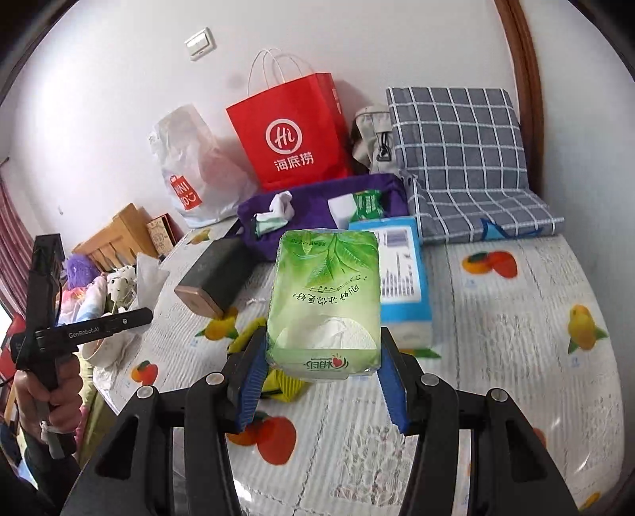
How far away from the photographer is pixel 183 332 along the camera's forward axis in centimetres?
34.1

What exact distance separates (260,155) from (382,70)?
364mm

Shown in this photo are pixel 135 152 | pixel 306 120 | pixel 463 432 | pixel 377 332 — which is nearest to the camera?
pixel 377 332

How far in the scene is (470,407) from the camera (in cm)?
6.3

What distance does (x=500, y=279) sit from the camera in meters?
0.250

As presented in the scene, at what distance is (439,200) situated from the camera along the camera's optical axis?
14.42 inches

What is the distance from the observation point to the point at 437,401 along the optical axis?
6.4cm

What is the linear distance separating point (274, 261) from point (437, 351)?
0.290m

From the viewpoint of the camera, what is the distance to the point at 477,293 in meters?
0.250

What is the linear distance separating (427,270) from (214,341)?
0.309m

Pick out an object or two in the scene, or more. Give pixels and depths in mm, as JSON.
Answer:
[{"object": "green tissue pack", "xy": [324, 294], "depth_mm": 114}]

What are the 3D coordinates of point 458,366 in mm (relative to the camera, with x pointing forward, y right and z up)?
(199, 133, -94)

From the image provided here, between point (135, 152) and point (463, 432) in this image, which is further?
point (135, 152)

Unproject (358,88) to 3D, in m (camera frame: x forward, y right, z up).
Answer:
(0.464, 0.086, 0.436)

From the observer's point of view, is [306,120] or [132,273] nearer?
[306,120]

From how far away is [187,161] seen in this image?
0.467 metres

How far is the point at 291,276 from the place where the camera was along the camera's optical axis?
0.121 metres

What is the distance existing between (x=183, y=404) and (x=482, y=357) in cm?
24.8
